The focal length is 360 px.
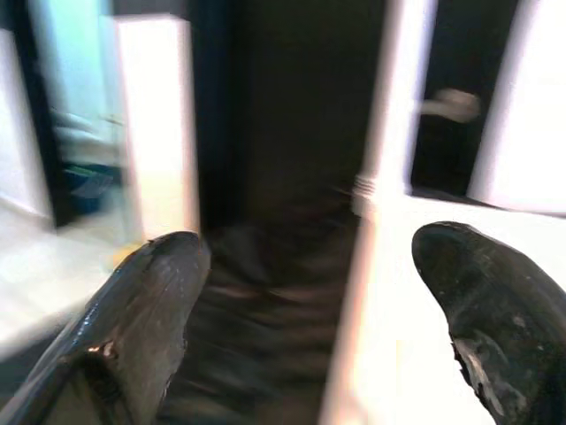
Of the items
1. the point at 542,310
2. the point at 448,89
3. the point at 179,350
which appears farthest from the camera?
the point at 448,89

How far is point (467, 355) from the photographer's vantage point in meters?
0.078

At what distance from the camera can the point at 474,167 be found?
792mm

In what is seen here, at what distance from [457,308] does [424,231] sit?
0.023 meters

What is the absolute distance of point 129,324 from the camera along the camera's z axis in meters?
0.063

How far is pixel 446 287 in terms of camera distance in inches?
3.42

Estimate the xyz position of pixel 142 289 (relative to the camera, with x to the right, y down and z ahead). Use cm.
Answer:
(-2.7, 1.5, 6.8)

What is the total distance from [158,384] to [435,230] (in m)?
0.074

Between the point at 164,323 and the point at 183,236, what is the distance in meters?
0.025

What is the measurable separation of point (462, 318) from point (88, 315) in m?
0.075

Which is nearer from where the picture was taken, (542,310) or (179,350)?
(542,310)

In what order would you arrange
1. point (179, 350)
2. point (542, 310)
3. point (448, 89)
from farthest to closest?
point (448, 89)
point (179, 350)
point (542, 310)

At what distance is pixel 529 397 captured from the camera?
0.063 meters

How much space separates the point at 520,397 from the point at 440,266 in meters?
0.032

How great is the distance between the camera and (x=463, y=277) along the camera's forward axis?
0.080m

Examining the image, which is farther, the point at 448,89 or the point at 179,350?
the point at 448,89

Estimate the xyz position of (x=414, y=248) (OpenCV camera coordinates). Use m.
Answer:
(0.038, 0.011, 0.104)

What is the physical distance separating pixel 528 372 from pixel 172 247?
0.073 metres

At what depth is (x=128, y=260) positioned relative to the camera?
76mm

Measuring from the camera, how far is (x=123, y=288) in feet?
0.218

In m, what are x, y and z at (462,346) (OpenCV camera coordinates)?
(0.039, 0.030, 0.078)

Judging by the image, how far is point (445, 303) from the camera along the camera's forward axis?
0.086 m

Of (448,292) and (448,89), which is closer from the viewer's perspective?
(448,292)
